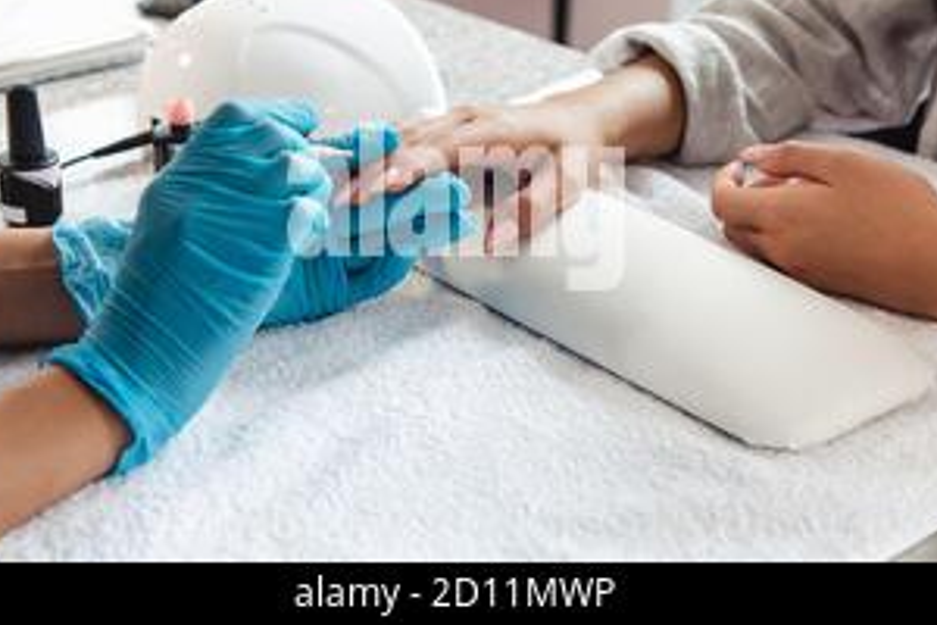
**Question:** would the blue latex glove at 323,276 be more than 7.5 inches across
Return a boolean.
**Answer:** false

**Question:** depth from camera for the blue latex glove at 323,276
(in inches)
**Answer:** 44.1 inches from the camera.

